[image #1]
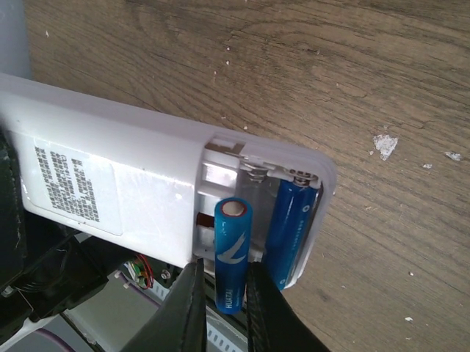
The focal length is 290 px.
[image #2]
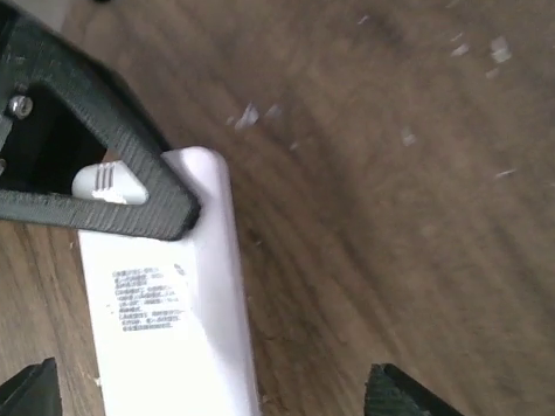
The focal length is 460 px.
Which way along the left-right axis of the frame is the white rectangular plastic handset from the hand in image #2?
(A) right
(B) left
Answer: B
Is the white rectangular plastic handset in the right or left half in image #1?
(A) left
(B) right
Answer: A
